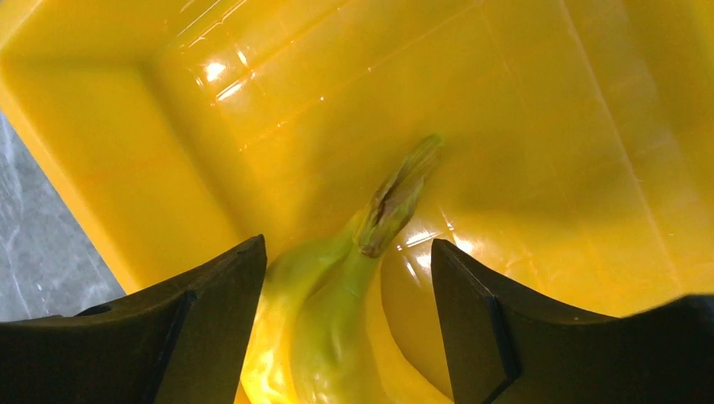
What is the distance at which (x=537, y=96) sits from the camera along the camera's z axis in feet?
0.479

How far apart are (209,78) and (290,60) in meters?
0.045

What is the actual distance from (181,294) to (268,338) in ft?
0.202

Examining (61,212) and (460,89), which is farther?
(61,212)

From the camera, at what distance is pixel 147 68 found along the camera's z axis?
7.18 inches

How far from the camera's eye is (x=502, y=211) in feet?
0.535

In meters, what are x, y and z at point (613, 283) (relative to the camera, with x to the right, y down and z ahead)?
(0.110, 0.037, 0.159)

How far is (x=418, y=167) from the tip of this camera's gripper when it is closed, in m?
0.043

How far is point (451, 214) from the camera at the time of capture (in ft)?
0.556

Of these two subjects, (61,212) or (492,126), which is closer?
(492,126)

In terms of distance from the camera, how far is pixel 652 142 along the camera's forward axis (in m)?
0.140

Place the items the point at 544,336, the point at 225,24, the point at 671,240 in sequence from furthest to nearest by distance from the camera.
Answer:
the point at 225,24 > the point at 671,240 > the point at 544,336

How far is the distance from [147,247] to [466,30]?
16.2cm

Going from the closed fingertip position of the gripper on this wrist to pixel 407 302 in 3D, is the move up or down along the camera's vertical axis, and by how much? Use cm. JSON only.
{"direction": "down", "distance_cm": 3.4}

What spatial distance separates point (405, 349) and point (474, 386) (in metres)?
0.112

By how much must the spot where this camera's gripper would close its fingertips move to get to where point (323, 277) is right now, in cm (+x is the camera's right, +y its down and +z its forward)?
(-0.9, 1.1, -1.0)

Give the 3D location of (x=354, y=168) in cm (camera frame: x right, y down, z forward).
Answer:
(-0.4, -1.5, 17.5)

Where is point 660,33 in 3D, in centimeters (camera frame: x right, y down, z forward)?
(10.6, -6.0, 12.9)

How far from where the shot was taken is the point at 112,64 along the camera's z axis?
0.169 m

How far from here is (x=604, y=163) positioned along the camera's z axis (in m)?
0.147

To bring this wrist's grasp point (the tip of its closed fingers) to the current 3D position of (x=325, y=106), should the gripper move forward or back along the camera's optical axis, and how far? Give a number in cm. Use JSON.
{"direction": "forward", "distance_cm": 2.1}

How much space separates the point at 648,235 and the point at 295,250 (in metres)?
0.146

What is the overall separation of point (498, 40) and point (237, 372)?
15.2 cm

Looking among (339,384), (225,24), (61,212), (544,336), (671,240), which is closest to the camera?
(544,336)

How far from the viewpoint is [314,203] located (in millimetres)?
186

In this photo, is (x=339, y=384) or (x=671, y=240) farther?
(x=671, y=240)

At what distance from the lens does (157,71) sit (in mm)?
183
